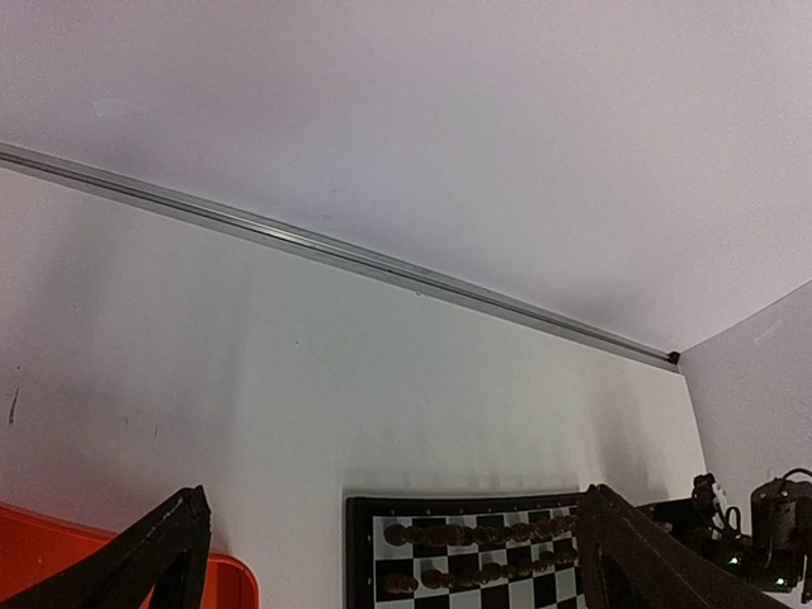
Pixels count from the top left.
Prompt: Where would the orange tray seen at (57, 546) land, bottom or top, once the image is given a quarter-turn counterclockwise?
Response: bottom

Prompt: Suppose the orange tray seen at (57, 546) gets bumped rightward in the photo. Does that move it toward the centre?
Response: yes

